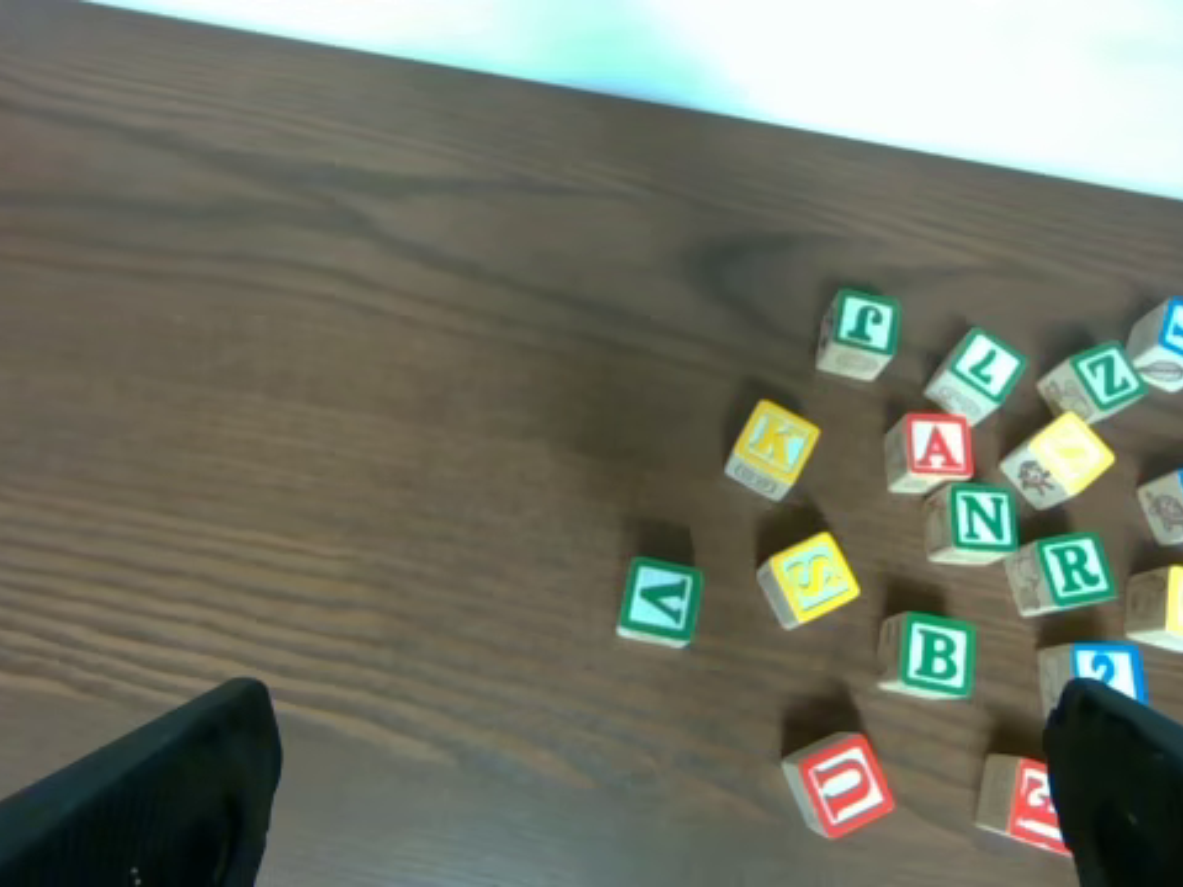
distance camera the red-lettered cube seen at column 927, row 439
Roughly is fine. 36 cm
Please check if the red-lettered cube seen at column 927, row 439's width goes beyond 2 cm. Yep
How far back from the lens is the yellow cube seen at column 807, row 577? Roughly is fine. 34 cm
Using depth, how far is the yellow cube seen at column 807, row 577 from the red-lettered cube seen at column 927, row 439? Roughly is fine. 9 cm
